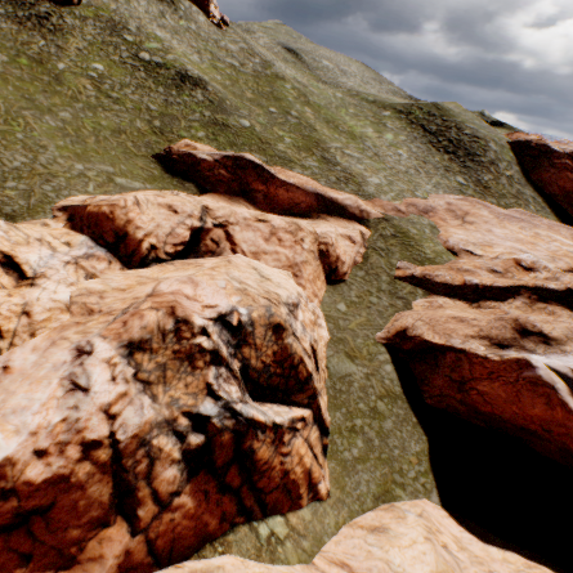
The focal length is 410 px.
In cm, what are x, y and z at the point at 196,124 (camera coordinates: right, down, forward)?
(-846, -1508, 3713)

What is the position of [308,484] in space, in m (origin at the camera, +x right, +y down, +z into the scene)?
(0.81, 8.11, 17.30)

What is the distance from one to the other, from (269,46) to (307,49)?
26.9ft

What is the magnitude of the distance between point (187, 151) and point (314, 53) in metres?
60.5

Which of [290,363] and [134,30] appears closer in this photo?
[290,363]

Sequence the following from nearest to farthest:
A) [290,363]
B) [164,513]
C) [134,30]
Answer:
[164,513]
[290,363]
[134,30]

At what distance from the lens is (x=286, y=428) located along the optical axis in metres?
16.0

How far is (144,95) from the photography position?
3677cm

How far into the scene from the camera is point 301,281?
25.9m

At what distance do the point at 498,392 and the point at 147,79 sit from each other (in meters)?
38.8

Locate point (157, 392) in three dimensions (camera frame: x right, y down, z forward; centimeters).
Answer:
(-445, 359, 1381)

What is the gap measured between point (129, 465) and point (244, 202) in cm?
2195

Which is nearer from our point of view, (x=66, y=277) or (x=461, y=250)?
(x=66, y=277)

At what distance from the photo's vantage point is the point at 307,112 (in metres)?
48.1

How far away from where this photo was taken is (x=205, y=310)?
15.9m

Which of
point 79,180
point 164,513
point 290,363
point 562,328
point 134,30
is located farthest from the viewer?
point 134,30

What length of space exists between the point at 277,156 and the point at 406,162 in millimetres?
18226

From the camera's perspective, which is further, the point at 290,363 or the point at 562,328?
the point at 562,328

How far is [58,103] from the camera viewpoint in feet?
101

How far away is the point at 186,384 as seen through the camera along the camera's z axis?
46.4ft

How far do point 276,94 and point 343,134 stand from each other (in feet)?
31.3

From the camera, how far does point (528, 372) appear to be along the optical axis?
67.2 feet

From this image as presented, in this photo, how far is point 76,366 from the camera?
13532 mm
